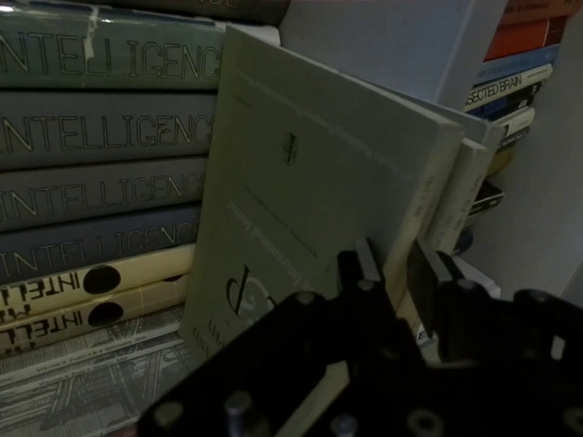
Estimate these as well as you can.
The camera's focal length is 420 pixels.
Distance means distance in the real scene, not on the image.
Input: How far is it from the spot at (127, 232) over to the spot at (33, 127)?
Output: 8.9 centimeters
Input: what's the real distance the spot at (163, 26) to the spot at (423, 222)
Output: 17.4 centimeters
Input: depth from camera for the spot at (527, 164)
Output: 51.8 centimeters
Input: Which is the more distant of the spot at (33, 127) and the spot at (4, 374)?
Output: the spot at (4, 374)
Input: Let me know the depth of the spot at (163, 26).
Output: 22.8 centimeters
